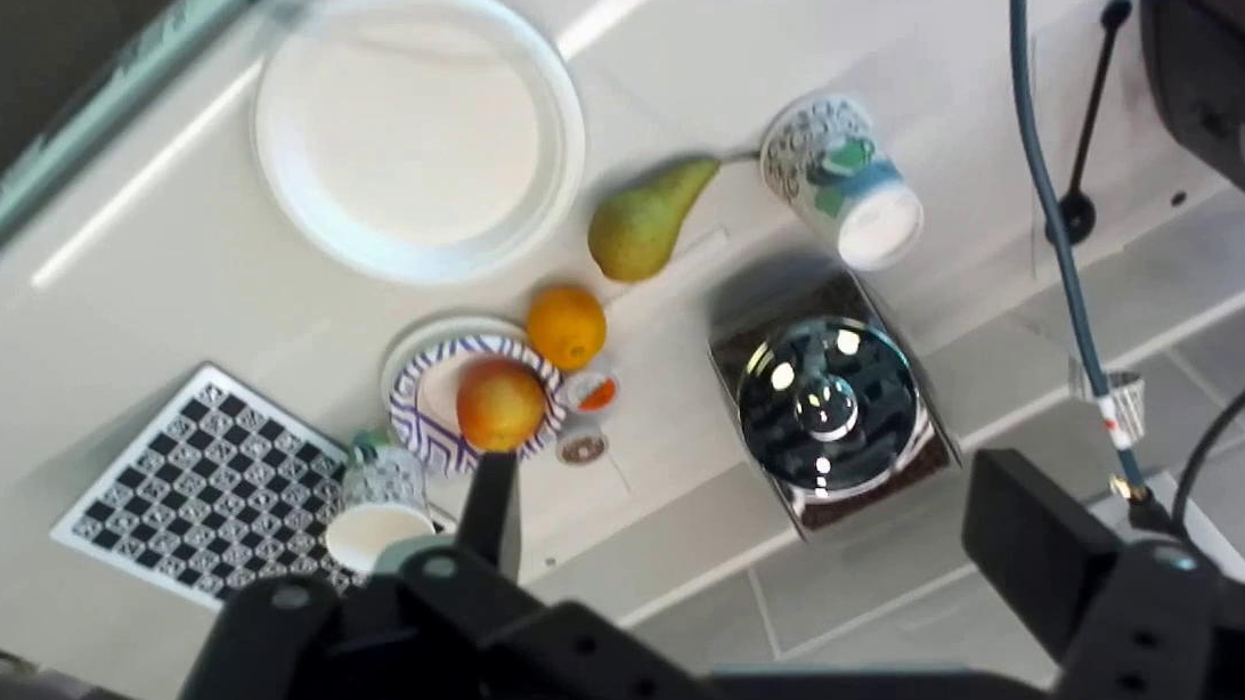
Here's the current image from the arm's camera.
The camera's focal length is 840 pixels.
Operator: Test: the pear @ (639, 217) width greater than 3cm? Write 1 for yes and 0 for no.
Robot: 1
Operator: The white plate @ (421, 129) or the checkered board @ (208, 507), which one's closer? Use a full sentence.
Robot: Comparing how far the checkered board @ (208, 507) and the white plate @ (421, 129) are from the camera, the nearer is the white plate.
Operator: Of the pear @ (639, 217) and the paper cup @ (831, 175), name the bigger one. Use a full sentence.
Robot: Comparing the pear @ (639, 217) and the paper cup @ (831, 175), the one that measures more along its longest axis is the paper cup.
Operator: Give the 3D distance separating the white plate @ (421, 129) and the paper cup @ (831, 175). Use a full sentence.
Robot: The distance of the white plate @ (421, 129) from the paper cup @ (831, 175) is about 29cm.
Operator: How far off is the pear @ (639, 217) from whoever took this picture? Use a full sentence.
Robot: The range from the camera to the pear @ (639, 217) is 61cm.
